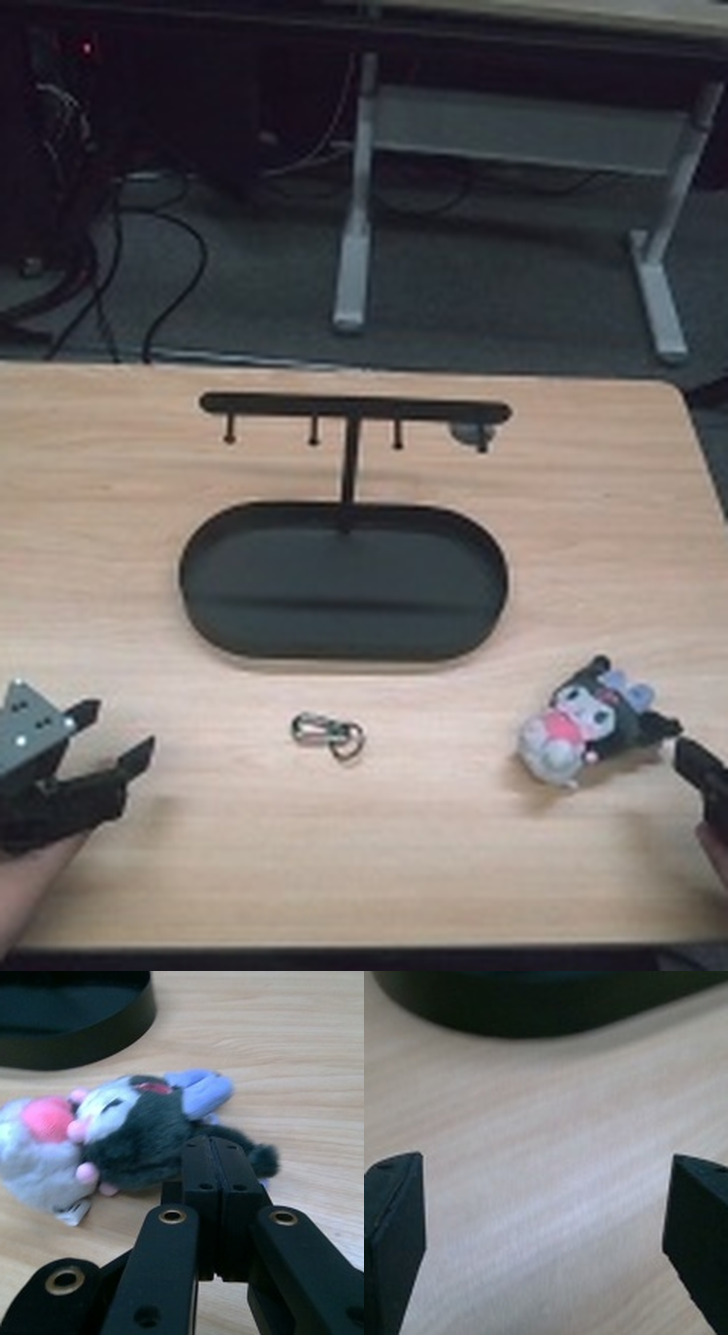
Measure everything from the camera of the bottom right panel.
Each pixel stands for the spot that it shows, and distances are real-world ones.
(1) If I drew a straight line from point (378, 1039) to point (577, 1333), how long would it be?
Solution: about 146 millimetres
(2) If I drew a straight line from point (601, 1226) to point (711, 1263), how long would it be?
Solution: about 70 millimetres
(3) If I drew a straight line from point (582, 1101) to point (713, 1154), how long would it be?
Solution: about 53 millimetres
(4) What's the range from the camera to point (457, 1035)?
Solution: about 208 millimetres
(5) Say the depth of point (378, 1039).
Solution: about 201 millimetres
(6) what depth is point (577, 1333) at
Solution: about 133 millimetres
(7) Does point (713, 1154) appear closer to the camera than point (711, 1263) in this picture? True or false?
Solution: false
